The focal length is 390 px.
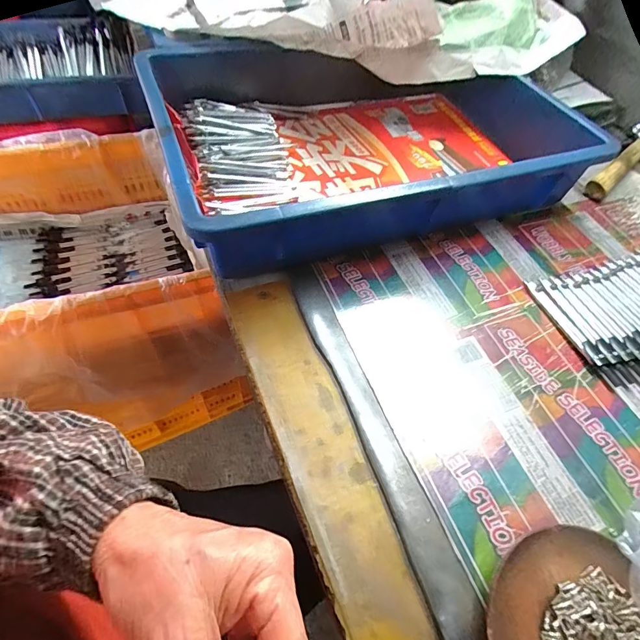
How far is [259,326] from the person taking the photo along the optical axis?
0.316 metres

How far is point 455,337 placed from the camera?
0.330 m

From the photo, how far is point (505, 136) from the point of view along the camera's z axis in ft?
1.618

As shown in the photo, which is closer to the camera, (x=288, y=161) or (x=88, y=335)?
(x=288, y=161)

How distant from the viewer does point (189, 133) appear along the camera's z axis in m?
0.419

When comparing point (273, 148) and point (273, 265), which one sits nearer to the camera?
point (273, 265)

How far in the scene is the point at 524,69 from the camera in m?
0.458

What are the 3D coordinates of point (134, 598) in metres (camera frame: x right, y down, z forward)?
(-0.077, 0.115, 0.162)

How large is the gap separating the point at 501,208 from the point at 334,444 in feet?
0.974

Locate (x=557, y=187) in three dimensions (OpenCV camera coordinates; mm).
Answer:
(247, -137, 406)

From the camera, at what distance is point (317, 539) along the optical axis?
9.14 inches

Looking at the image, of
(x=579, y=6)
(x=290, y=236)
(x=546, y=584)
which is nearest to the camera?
(x=546, y=584)

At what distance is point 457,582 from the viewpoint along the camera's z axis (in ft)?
0.739

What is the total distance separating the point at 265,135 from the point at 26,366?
0.405 metres

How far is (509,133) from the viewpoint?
0.484 m

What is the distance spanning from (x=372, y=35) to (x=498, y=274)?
0.940 ft

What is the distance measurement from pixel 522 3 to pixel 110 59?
77.5 cm

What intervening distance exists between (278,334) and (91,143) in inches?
21.94

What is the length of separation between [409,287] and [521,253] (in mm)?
134

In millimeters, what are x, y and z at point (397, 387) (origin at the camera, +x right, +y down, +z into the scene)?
(59, 52, 299)

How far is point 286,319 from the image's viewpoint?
1.058 ft

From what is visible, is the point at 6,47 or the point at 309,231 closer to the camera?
the point at 309,231

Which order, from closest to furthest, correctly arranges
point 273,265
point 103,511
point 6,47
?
point 103,511 → point 273,265 → point 6,47
